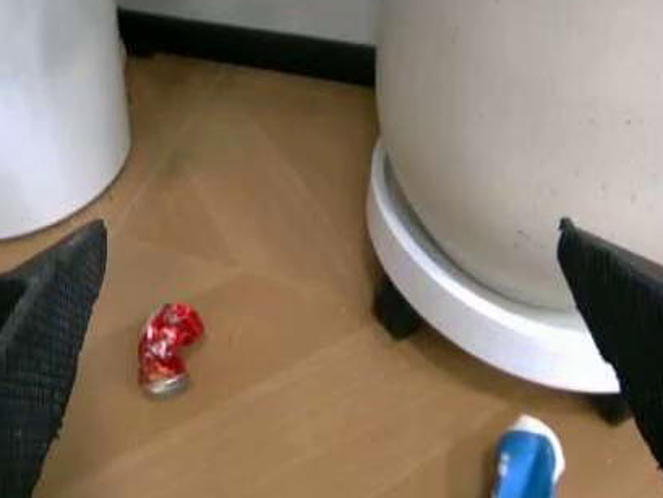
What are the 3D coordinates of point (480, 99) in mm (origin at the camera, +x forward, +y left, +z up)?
(451, -122, 93)

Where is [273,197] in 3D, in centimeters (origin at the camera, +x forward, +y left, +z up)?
(80.2, 9.1, 5.9)

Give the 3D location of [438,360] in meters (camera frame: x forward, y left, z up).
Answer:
(0.631, -0.122, -0.097)

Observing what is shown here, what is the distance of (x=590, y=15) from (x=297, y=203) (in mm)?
479

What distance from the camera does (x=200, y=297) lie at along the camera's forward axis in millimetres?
667

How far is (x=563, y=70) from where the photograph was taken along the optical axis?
40.2 cm

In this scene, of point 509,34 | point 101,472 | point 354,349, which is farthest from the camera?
point 354,349

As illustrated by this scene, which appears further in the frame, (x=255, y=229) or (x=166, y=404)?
(x=255, y=229)

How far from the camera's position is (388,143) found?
594 mm

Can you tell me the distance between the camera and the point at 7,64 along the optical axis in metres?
0.598

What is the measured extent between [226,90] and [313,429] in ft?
1.961

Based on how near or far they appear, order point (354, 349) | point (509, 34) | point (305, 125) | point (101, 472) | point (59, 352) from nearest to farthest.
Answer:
point (59, 352)
point (509, 34)
point (101, 472)
point (354, 349)
point (305, 125)

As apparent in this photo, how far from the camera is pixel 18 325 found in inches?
3.11

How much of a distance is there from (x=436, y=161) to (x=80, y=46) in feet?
1.584

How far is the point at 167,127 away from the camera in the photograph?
906 mm

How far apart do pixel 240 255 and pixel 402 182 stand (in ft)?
0.799

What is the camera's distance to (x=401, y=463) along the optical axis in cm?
54.9

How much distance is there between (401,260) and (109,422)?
1.127ft

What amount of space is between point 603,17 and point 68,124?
627mm

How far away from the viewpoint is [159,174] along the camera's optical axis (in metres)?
0.824

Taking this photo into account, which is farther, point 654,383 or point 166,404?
point 166,404

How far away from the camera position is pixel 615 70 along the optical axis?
39.0 cm

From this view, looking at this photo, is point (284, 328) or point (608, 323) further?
point (284, 328)
